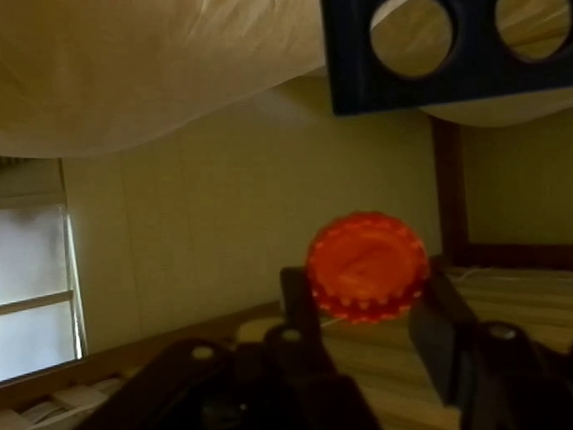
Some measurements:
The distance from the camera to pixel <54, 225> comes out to 4.2 ft.
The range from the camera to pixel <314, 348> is 0.4 ft.
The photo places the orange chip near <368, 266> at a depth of 0.5 ft.
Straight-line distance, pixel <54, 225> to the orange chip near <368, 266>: 4.1 ft.
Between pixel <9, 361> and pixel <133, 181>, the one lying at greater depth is pixel <133, 181>.
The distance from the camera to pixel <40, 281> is 4.2 ft.
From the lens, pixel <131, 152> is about 4.7 ft away.
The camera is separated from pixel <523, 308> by 4.8 ft.
